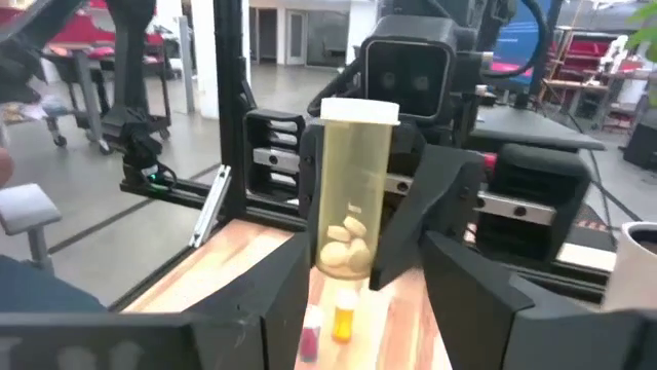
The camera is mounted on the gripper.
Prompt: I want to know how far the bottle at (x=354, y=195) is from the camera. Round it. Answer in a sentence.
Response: It's about 11 centimetres away.

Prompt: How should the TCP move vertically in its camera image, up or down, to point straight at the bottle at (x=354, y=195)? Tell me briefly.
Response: Up.

